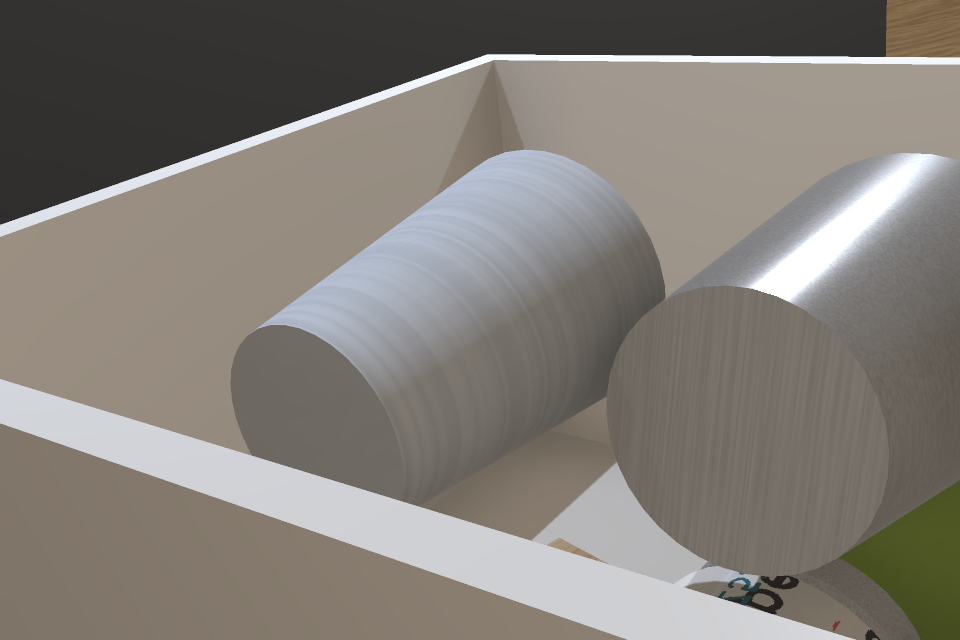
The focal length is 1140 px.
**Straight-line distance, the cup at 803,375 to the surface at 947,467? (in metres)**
approximately 0.046 metres

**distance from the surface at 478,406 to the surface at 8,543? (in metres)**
approximately 0.090 metres

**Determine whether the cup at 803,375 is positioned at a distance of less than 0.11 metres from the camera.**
no

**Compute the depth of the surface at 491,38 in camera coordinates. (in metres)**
approximately 0.812 metres

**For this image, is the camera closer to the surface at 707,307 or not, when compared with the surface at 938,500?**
yes

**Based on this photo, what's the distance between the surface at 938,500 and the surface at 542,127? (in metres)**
approximately 0.219 metres

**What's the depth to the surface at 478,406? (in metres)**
approximately 0.222 metres

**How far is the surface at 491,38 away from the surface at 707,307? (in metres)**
approximately 0.620 metres

